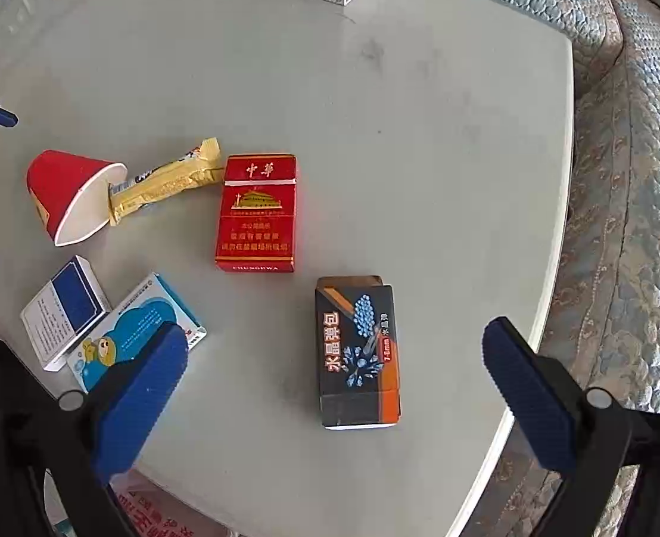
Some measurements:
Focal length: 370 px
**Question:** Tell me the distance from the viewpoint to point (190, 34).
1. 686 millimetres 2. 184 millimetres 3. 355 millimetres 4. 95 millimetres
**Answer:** 3

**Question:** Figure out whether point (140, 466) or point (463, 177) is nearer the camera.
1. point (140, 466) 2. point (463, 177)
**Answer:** 1

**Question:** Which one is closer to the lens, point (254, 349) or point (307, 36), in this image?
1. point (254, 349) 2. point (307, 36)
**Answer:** 1

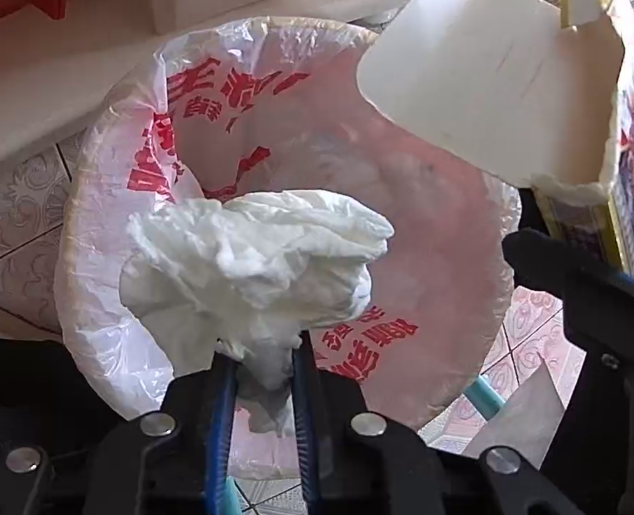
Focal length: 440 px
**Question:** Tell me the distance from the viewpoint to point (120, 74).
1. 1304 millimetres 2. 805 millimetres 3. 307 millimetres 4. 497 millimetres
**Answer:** 3

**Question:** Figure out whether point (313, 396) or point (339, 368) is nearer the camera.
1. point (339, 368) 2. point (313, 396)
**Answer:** 2

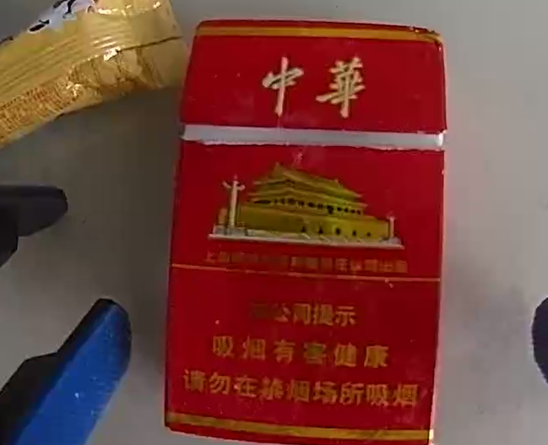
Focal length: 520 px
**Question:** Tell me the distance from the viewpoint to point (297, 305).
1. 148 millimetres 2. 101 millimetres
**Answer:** 2

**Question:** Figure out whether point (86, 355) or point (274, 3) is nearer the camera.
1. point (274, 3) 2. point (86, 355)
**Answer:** 2

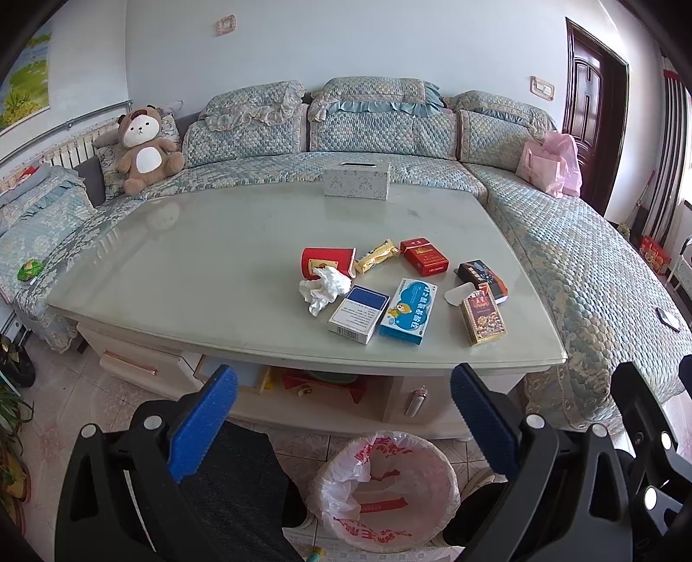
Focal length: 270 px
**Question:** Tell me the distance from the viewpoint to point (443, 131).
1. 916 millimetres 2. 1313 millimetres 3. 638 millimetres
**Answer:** 2

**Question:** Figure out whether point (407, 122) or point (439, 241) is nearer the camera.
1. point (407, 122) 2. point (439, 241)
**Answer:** 2

